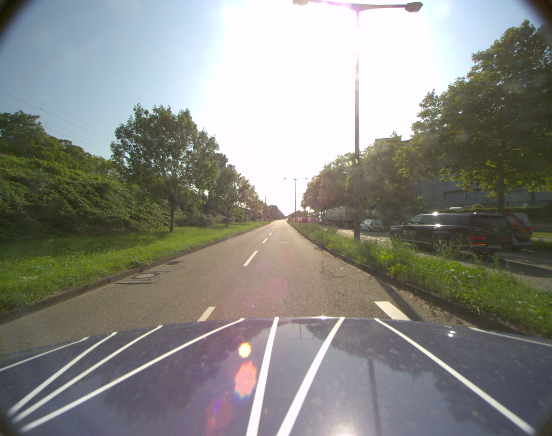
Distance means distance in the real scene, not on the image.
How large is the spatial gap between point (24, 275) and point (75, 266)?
96 centimetres

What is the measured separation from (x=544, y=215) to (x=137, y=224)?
44.7 metres

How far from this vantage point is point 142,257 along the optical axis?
694 cm

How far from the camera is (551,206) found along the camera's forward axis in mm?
25614

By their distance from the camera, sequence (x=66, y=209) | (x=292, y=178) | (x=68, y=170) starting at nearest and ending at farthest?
(x=66, y=209) → (x=68, y=170) → (x=292, y=178)

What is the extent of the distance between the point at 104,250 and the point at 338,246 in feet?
31.5

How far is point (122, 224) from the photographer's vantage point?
13681 mm

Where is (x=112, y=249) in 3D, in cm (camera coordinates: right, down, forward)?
(-719, 129, 845)

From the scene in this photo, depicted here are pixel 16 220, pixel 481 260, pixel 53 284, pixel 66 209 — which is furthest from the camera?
pixel 66 209

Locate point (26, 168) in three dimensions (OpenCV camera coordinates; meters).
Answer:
(-19.18, -3.98, 14.83)

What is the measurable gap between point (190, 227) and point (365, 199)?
3551 cm

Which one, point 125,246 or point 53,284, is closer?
point 53,284

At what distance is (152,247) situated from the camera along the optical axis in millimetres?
8569

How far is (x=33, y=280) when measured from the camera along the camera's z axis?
4.57m

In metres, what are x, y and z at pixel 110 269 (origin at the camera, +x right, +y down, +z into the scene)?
(-4.77, 1.40, 5.55)

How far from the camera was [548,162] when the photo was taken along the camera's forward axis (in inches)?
476

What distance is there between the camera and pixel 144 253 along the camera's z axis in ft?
24.6

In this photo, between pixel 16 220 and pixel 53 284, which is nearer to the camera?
pixel 53 284

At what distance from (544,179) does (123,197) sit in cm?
3474

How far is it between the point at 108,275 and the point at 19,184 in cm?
1339

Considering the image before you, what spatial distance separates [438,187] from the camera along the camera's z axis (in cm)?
5708

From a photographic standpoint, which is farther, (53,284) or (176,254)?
(176,254)

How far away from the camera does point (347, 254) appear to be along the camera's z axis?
22.5 feet
